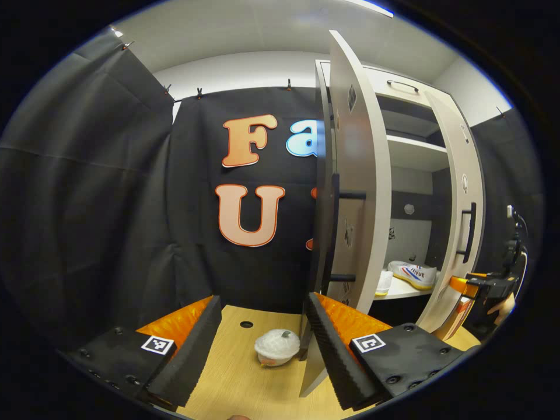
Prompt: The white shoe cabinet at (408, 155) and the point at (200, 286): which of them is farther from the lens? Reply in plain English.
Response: Of the two, the white shoe cabinet at (408, 155) and the point at (200, 286), the farther is the point at (200, 286).

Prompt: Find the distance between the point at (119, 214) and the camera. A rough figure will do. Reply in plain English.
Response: From the lens, the point at (119, 214) is about 0.55 m away.

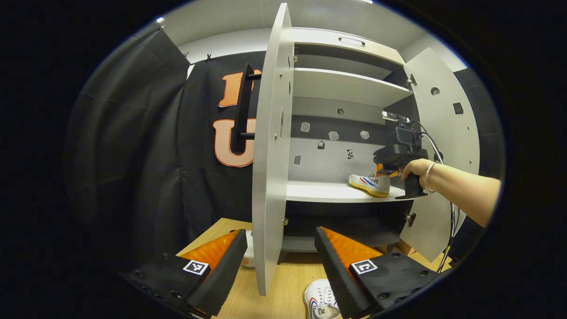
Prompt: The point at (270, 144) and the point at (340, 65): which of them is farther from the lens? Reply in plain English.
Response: Of the two, the point at (270, 144) and the point at (340, 65), the farther is the point at (340, 65).

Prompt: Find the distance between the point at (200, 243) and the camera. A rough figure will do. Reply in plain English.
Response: From the lens, the point at (200, 243) is about 0.46 m away.

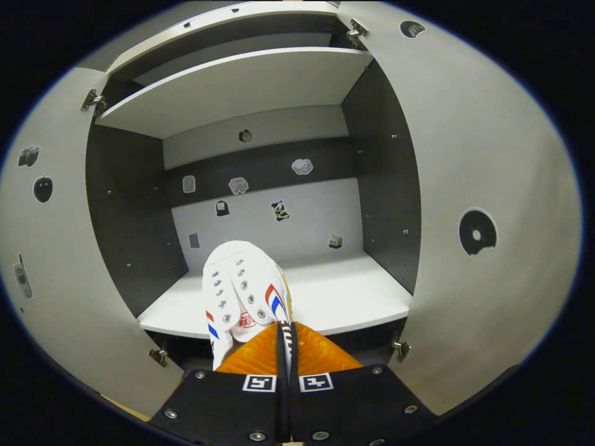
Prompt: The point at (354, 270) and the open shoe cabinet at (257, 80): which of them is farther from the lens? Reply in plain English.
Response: Of the two, the point at (354, 270) and the open shoe cabinet at (257, 80), the farther is the point at (354, 270).

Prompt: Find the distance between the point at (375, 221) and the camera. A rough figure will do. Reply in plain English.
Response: From the lens, the point at (375, 221) is about 0.39 m away.

